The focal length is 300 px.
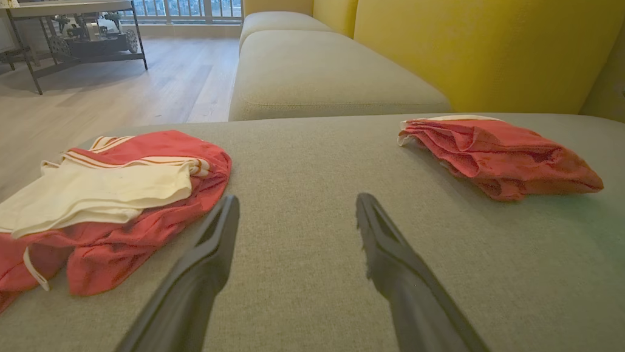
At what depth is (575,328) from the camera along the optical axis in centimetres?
22.0

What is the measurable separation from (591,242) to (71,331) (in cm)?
44.2

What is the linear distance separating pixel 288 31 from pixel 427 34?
75.9 cm

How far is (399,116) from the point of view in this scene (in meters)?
0.53

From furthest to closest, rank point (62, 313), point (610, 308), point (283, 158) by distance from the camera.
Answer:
1. point (283, 158)
2. point (610, 308)
3. point (62, 313)

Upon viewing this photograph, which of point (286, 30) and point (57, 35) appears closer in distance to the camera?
point (286, 30)

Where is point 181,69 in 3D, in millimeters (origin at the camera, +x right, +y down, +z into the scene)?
(-999, -817, 2216)

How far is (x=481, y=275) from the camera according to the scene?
0.25m

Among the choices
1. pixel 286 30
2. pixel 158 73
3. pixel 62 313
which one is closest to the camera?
pixel 62 313

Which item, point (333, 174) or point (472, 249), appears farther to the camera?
point (333, 174)

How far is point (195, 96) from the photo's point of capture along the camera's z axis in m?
1.72

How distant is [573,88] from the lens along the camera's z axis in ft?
2.41

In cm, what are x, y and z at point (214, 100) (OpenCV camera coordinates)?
(-56.3, -43.6, 168.6)

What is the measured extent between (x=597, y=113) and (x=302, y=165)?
85.6 cm

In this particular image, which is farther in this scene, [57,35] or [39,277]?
[57,35]

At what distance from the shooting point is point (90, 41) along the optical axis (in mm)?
2274

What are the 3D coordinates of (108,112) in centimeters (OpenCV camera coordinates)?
(-104.8, -32.9, 145.4)

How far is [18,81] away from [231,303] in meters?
2.59

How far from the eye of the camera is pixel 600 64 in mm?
715

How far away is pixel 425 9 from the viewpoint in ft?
3.15

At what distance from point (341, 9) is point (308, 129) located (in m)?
1.64

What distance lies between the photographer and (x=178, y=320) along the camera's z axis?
0.06m

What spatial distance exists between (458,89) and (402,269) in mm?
857
